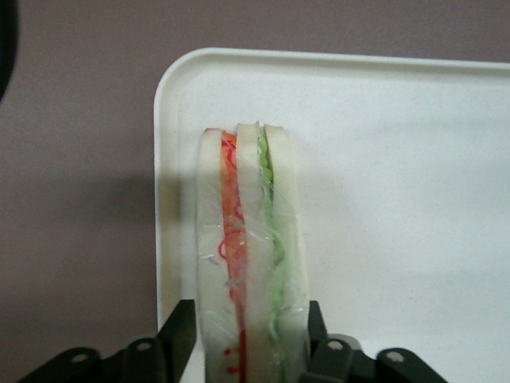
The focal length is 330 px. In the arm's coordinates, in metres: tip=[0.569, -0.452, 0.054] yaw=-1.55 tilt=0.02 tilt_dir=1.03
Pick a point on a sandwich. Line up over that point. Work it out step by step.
Sandwich: at (249, 257)
Spot straight below the gripper: (250, 315)
Offset right in the picture: about 0.002 m
Offset up in the picture: about 0.036 m
Picture right, in the arm's axes = (cos(yaw), sin(yaw)) = (cos(-1.55), sin(-1.55)) = (0.021, -1.000)
Picture up, in the arm's axes = (-sin(yaw), cos(yaw)) = (1.000, 0.021)
Move = offset right * picture right + offset up * picture up = 0.002 * (0.021, -1.000) + 0.036 * (1.000, 0.021) = (0.036, -0.001) m
Goal = tip + move = (0.569, -0.452) + (0.036, -0.001) = (0.605, -0.453) m
Length of the move = sqrt(0.036^2 + (-0.001)^2) = 0.036 m
Lined up before moving (within 0.02 m)? 0.036 >= 0.02, so no
